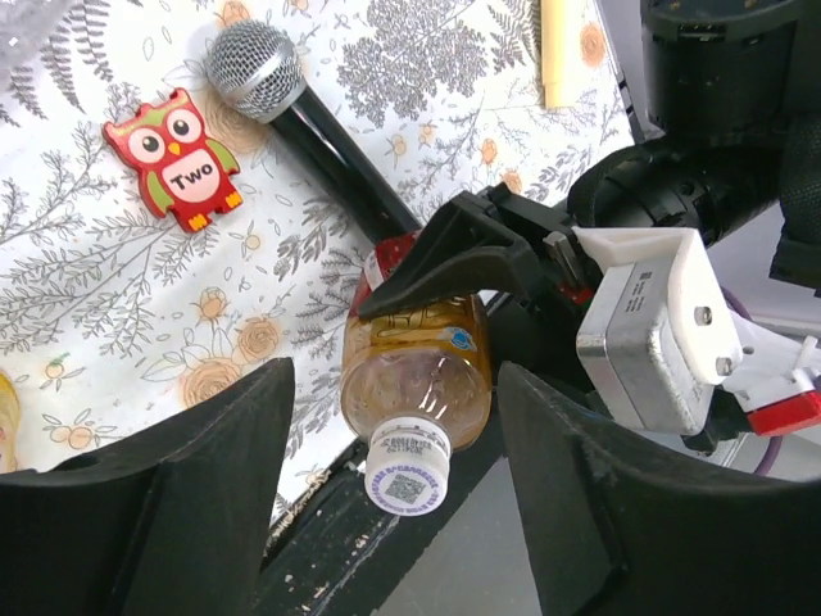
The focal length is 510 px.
From the camera's view, which side of the bottle at (417, 385) should you push, left or right, to slide it toward the black microphone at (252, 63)? right
Hit the wooden handle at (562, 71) sideways toward the farthest side edge of the frame. Which way is that, left or right? left
Were the two exactly the same model, which would appear bigger in this gripper's view, the black microphone or the wooden handle? the black microphone
For a grab at the centre of this view, which way should the robot correct to get the owl block at (184, 167), right or left? left
A robot ignoring depth compares the image sizes of the wooden handle and the owl block at (184, 167). Would it underestimate or overestimate the true size of the owl block at (184, 167) relative to the wooden handle? overestimate
Starting at the black microphone in the picture, which direction, right or left, leads horizontally to the bottle at (417, 385)? right
